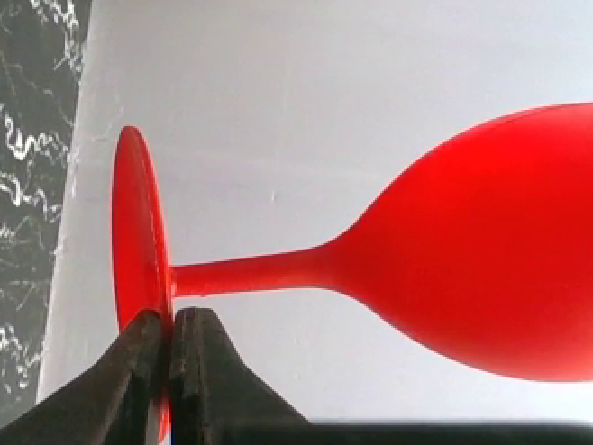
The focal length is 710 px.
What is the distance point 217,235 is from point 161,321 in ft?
2.24

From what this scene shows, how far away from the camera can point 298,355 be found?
0.81 meters

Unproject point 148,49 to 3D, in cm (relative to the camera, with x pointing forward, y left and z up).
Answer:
(80.8, 17.1, 19.9)

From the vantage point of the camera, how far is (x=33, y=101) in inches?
23.32

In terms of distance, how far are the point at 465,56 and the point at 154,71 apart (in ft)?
1.20

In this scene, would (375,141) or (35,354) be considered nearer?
(35,354)

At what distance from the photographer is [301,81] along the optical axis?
834 mm

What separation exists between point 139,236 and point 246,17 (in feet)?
2.35

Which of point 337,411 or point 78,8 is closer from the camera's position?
point 78,8

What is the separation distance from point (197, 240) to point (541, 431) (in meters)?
0.78

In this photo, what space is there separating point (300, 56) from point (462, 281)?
687mm

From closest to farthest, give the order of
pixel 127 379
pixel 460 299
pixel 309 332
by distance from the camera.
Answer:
pixel 127 379 → pixel 460 299 → pixel 309 332

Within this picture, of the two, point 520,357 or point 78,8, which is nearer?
point 520,357

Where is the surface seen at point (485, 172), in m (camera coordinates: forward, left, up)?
(0.191, -0.048, 0.013)

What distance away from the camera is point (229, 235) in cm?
81.2

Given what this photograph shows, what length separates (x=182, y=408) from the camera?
89 millimetres

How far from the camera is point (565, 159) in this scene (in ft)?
0.62

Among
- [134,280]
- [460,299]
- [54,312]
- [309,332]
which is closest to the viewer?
[134,280]

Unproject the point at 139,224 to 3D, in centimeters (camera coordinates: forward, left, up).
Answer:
(15.5, 3.5, 0.0)

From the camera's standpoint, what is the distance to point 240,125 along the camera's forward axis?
2.693 ft

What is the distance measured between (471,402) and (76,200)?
507 millimetres

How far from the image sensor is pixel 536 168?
189mm

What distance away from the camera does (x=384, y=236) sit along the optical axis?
18.6 centimetres
